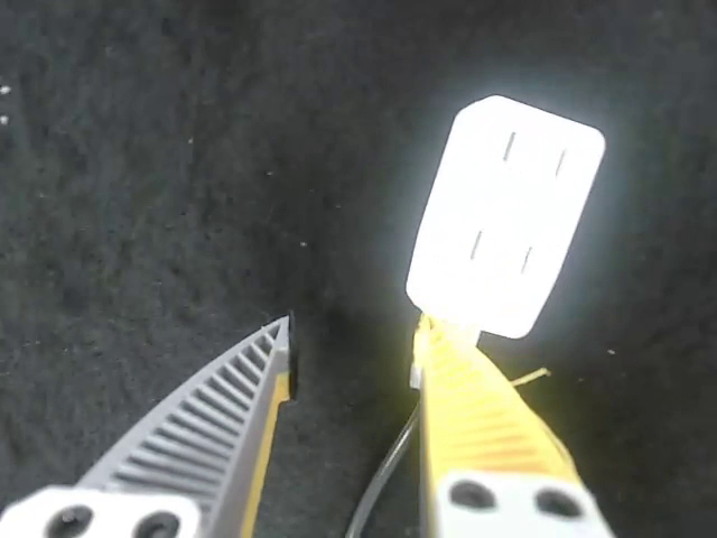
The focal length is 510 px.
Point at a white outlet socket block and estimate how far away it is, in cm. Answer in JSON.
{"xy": [519, 163], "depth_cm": 11.4}
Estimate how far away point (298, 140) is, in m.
0.129
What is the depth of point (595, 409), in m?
0.140
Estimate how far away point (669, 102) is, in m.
0.131
